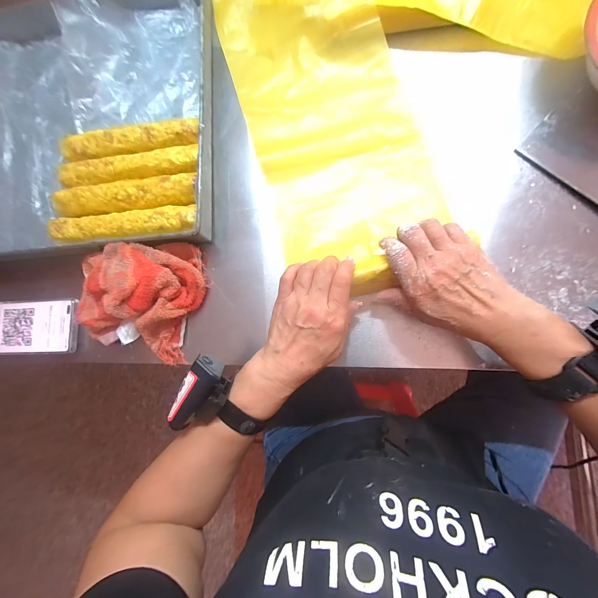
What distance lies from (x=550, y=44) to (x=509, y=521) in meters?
0.505

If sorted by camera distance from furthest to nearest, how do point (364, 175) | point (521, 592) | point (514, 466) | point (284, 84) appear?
1. point (514, 466)
2. point (284, 84)
3. point (364, 175)
4. point (521, 592)

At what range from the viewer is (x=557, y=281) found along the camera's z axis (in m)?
0.319

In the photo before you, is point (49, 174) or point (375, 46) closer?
point (375, 46)

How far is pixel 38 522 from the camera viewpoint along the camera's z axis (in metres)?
1.267

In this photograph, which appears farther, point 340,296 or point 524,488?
point 524,488

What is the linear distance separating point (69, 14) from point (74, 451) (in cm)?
178.5

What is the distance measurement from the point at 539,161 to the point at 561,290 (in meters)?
0.154

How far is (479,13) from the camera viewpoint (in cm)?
34.0

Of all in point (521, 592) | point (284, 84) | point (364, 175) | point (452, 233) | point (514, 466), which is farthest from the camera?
point (514, 466)

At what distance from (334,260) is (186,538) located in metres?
0.309

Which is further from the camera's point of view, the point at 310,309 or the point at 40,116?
the point at 40,116

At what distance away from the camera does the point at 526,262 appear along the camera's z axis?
329 mm

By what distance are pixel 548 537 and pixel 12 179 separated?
2.433ft

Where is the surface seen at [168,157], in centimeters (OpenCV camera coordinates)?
(-17.2, -18.6, 37.5)

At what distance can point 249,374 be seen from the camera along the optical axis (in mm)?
291

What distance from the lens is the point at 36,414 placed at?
4.131ft

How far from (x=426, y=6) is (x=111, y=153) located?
450mm

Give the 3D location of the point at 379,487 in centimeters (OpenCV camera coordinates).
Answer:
(5.8, 13.7, 20.5)

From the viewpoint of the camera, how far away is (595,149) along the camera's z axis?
0.322 metres

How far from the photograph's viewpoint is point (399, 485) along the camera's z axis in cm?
20.8

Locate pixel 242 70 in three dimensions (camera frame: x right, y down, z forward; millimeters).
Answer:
(-82, -329, 409)

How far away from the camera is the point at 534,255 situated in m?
0.328
